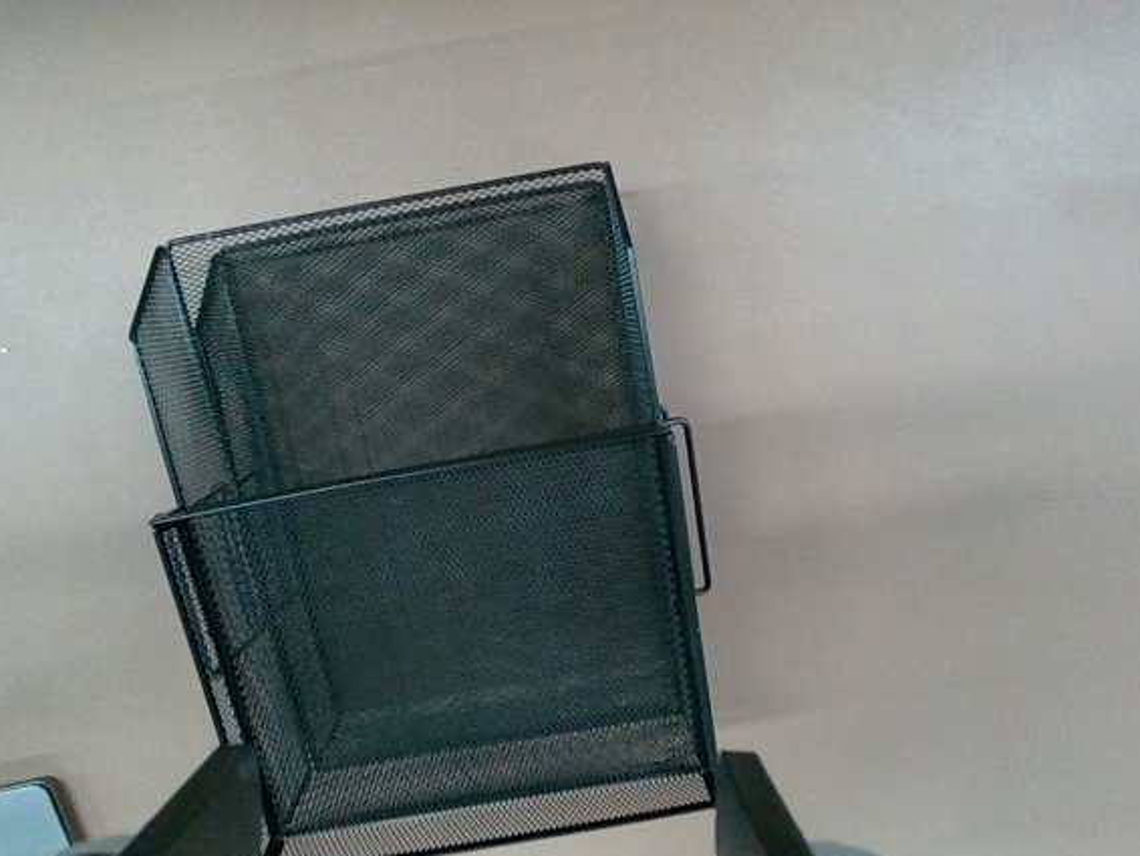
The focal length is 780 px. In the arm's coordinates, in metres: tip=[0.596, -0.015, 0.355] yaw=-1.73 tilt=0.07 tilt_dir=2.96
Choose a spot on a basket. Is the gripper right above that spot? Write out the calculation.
Basket: at (432, 522)
Going straight down, the gripper lands at: (525, 479)
Offset right in the picture: about -0.062 m
Offset up in the picture: about -0.028 m
Picture right, in the arm's axes = (cos(yaw), sin(yaw)) = (cos(-1.73), sin(-1.73)) = (-0.159, -0.987)
Picture up, in the arm's axes = (-sin(yaw), cos(yaw)) = (0.987, -0.159)
Move = offset right * picture right + offset up * picture up = -0.062 * (-0.159, -0.987) + (-0.028) * (0.987, -0.159) = (-0.018, 0.066) m
New position = tip + move = (0.596, -0.015) + (-0.018, 0.066) = (0.578, 0.051) m
Length of the move = sqrt((-0.018)^2 + 0.066^2) = 0.068 m
Lined up (within 0.02 m)? 0.068 >= 0.02, so no
